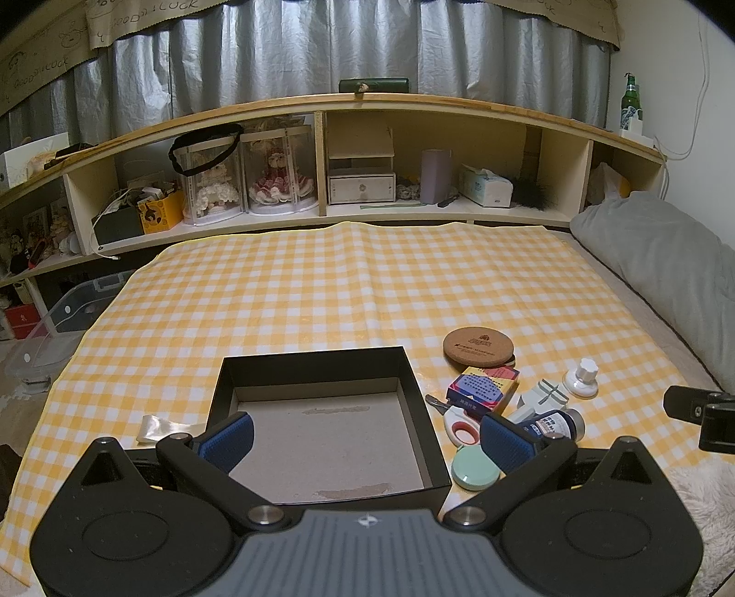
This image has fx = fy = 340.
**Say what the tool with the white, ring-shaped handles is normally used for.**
cutting things such as paper

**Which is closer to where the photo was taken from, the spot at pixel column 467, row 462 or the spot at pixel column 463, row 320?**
the spot at pixel column 467, row 462

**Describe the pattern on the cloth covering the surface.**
yellow and white gingham checks

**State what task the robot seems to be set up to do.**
It seems set up to pick up the small items and put them in the open box.

